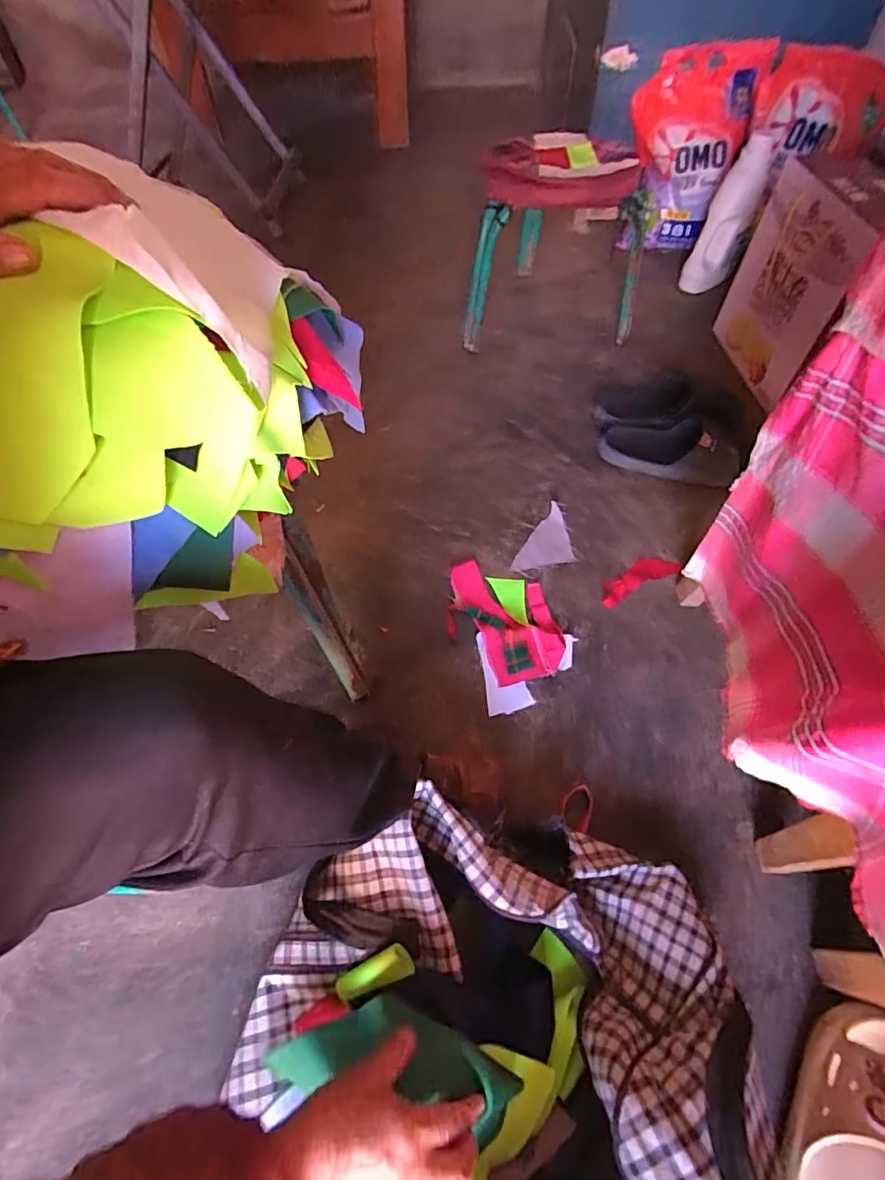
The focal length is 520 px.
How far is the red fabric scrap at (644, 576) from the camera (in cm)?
81.1
